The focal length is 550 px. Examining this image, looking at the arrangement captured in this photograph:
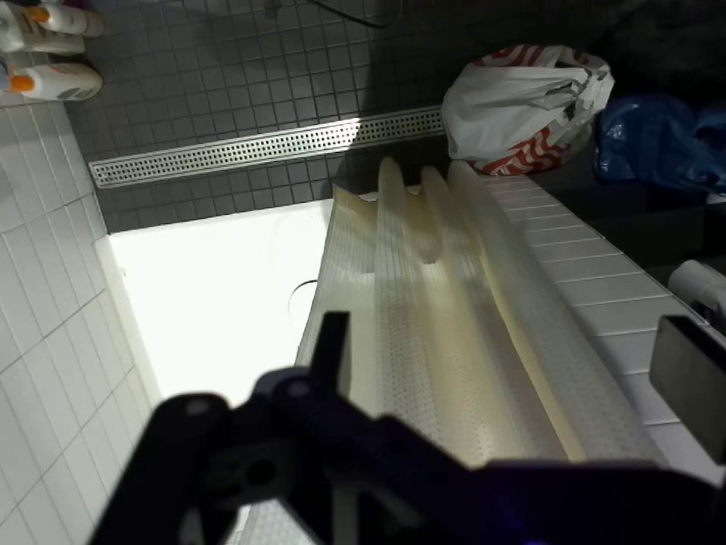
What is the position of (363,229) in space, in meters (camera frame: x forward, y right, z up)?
(1.118, 0.002, 0.086)

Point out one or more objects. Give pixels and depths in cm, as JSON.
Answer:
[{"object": "dark tiled floor", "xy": [249, 82], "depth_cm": 142.3}, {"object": "drain grate", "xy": [256, 146], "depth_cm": 147.4}]

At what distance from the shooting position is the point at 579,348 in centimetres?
48.3

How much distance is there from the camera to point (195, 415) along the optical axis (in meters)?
0.10

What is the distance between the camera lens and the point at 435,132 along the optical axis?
1.44 metres

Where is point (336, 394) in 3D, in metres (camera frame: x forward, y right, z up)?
(0.112, -0.005, -0.025)

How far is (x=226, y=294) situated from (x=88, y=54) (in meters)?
0.70

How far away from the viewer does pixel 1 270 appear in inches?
44.83

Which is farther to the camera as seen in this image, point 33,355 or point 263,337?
point 263,337

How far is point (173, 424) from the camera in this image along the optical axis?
0.335 feet

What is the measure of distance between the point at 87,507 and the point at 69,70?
1009 millimetres

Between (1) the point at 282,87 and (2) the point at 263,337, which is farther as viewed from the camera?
(2) the point at 263,337

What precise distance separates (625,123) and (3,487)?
151.8 centimetres

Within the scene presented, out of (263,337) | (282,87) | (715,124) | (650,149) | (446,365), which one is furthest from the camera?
(263,337)

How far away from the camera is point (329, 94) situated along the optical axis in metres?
1.42

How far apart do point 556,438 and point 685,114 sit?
1.05m

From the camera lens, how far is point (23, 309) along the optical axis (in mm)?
1181

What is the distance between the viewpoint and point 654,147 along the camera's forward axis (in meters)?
1.26
